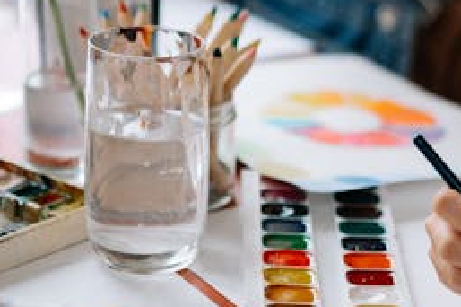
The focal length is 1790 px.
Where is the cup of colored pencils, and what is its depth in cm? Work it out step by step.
Position in the image: (223, 97)
Edge pixels: (219, 207), (235, 11)
Size in pixels = √((235 − 219)² + (207 − 11)²) = 197 px
True size ≈ 12.6 cm
Distance = focal length × true size / size in pixels = 1790 × 12.6 / 197 = 114.5 cm
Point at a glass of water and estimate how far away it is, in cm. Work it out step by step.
Position in the image: (146, 148)
Edge pixels: (146, 27), (146, 271)
Size in pixels = 271 − 27 = 244 px
True size ≈ 14.5 cm
Distance = focal length × true size / size in pixels = 1790 × 14.5 / 244 = 106.4 cm
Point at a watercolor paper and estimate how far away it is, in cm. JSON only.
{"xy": [347, 124], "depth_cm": 130.4}
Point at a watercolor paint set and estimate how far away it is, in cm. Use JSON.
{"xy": [323, 266], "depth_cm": 108.4}
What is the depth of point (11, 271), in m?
1.067
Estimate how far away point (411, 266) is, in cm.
110.1
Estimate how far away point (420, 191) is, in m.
1.203
